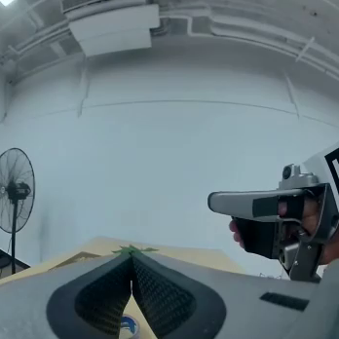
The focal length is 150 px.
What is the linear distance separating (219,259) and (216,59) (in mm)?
2127

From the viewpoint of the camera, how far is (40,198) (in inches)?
47.90

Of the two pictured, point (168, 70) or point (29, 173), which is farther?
point (168, 70)

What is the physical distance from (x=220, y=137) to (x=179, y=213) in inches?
31.37

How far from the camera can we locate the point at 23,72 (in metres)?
1.506

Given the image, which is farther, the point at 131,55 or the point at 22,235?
the point at 131,55

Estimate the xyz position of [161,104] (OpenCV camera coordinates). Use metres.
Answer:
(-0.064, -0.680, 1.510)

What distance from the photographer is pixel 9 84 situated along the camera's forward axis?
145.6 centimetres

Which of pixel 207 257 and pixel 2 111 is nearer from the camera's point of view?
pixel 207 257

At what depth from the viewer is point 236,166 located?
1382 mm

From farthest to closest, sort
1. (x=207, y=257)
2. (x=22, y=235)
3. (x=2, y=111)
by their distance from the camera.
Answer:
(x=2, y=111), (x=22, y=235), (x=207, y=257)

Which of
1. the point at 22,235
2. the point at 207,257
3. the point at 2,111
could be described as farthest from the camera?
the point at 2,111

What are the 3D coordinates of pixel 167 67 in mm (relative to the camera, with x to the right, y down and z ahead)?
(45, -1233, 1648)

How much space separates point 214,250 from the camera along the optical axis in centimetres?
109.7

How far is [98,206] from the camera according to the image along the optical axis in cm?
124.3

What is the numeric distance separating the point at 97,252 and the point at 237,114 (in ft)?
5.672

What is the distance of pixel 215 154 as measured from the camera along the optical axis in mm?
1400

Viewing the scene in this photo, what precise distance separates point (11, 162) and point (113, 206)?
105.4 centimetres

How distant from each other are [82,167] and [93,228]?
0.632 metres

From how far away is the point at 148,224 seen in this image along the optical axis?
4.029 ft

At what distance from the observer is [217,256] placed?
0.953 meters

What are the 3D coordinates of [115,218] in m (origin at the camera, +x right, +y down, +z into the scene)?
(-0.474, 0.452, 1.226)

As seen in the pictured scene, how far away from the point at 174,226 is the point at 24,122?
8.088 ft
